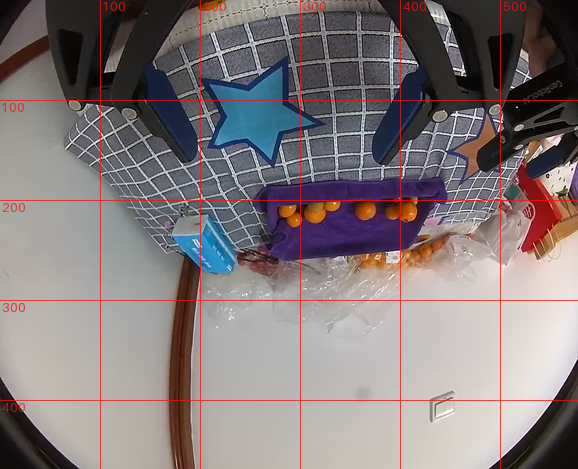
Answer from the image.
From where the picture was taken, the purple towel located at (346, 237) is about 52.3cm away.
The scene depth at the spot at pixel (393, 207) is 41.1cm.
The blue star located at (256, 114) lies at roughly 28.0cm from the camera.
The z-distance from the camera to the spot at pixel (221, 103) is 26.3cm.
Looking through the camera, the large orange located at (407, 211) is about 37.3cm away.
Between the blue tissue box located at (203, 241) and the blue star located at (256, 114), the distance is 26.9cm.
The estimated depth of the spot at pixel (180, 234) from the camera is 42.7cm.
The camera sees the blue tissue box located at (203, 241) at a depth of 43.0cm.
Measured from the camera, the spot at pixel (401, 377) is 45.6cm away.
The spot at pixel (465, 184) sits 37.3cm from the camera.
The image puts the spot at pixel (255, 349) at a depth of 58.8cm.
